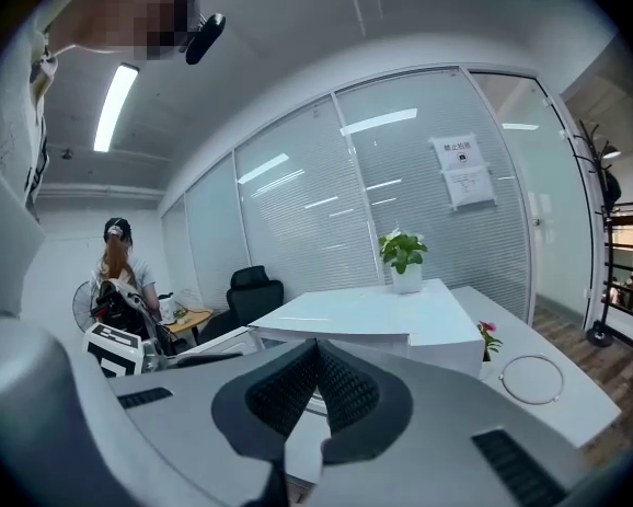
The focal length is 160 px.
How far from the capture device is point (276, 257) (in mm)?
1415

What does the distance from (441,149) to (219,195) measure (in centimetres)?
209.2

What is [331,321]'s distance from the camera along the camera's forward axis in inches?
12.32

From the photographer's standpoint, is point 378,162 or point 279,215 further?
point 279,215

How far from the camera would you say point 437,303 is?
26.5 centimetres

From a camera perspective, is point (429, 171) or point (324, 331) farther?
point (429, 171)

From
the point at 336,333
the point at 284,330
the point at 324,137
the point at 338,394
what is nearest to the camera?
the point at 338,394

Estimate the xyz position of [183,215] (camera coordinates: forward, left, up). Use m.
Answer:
(2.042, 1.977, 0.579)

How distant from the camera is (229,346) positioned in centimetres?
31.8

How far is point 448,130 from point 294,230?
4.506 ft

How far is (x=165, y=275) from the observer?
2.435m

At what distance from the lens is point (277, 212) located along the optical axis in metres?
1.370

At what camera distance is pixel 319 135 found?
116.8cm

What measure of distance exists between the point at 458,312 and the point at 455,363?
0.091 meters

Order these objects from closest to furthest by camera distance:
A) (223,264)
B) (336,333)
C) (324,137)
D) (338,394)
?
(338,394), (336,333), (324,137), (223,264)

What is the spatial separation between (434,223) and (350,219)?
0.557 metres

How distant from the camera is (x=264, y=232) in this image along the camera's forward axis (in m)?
1.442

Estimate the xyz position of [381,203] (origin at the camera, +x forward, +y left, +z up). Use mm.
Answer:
(1050, -438, 339)

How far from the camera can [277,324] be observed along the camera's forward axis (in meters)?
0.348

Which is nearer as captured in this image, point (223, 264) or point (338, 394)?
point (338, 394)

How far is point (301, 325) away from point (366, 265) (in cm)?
89.5

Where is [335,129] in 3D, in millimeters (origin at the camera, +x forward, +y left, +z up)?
(1112, -151, 961)

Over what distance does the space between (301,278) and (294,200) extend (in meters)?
0.636
